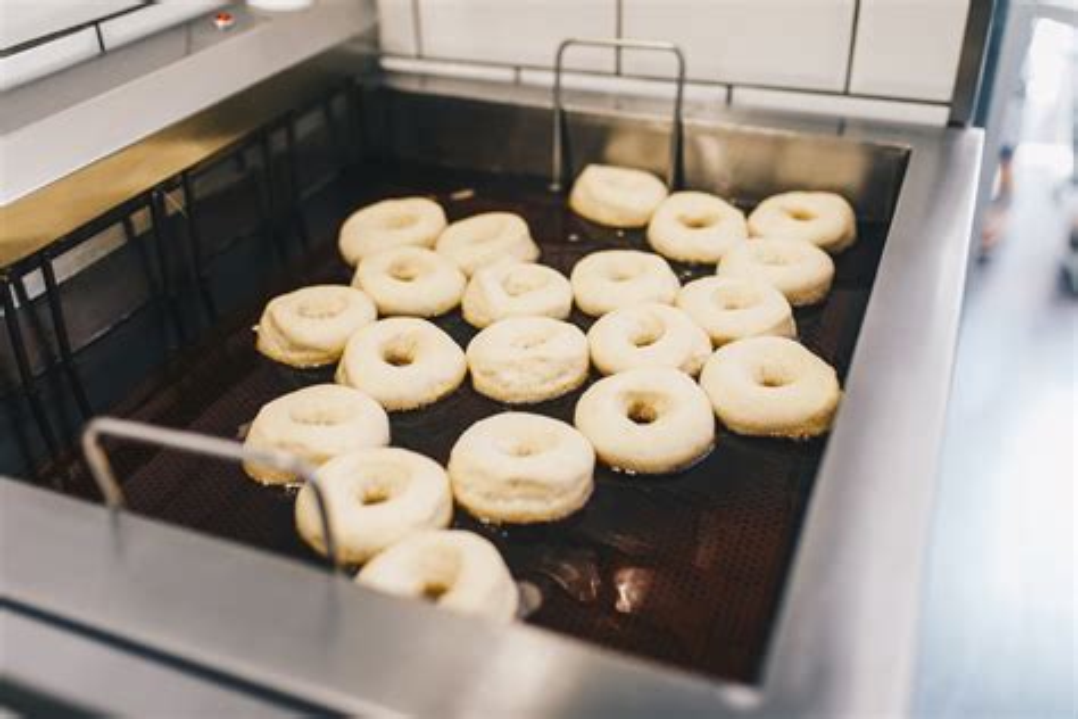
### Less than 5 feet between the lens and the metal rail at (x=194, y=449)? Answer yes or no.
yes

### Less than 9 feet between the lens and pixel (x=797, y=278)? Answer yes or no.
yes

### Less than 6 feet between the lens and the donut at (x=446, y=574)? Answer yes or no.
yes

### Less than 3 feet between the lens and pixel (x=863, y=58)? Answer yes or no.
no

